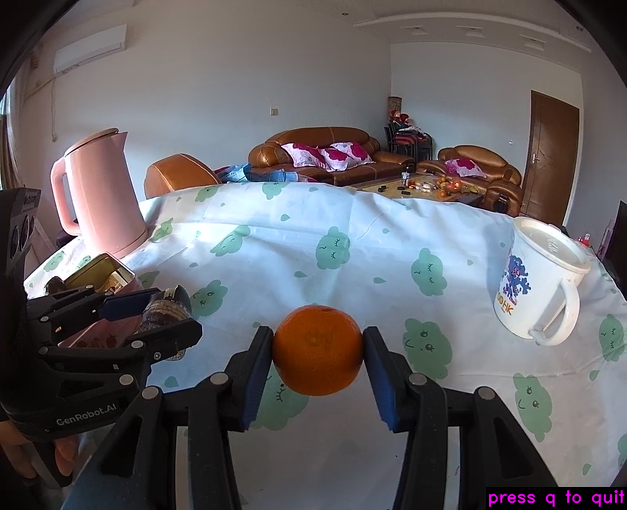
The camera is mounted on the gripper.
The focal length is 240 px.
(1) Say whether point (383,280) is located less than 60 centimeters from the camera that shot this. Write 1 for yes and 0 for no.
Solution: 1
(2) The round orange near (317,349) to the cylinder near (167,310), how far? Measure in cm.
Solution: 11 centimeters
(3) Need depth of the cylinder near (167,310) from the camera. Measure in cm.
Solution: 14 centimeters
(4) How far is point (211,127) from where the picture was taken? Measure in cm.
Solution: 203 centimeters
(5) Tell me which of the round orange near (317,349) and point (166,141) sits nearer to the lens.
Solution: The round orange near (317,349)
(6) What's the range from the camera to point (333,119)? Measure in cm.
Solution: 297 centimeters
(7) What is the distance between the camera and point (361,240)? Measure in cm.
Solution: 30 centimeters
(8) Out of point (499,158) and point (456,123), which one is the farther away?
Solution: Point (456,123)
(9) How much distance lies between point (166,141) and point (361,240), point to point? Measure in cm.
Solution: 247 centimeters
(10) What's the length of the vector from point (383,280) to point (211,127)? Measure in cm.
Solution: 261 centimeters
